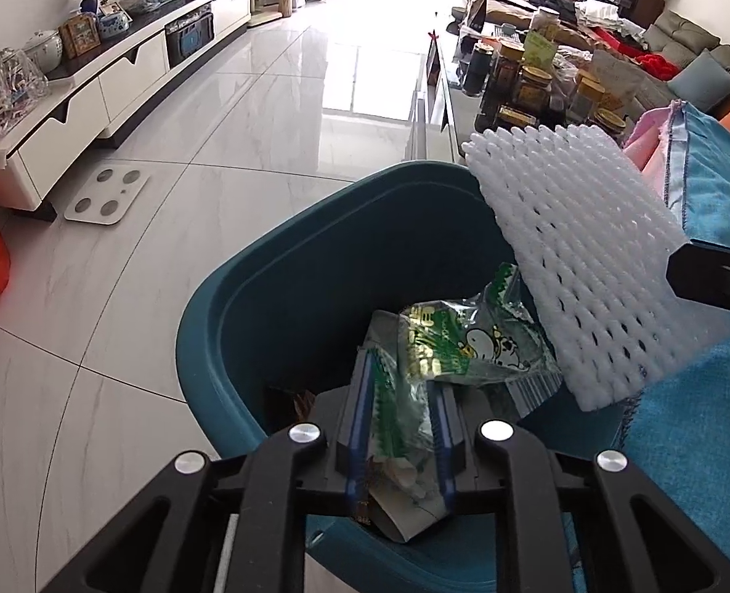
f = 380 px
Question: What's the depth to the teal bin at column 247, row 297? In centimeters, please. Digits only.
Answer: 17.3

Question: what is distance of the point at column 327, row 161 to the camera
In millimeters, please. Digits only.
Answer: 1288

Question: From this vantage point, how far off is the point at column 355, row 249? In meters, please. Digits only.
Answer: 0.220

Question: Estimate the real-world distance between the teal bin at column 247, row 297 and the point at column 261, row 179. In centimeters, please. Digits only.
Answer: 113.3

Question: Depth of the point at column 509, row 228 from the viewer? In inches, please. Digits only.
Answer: 4.7

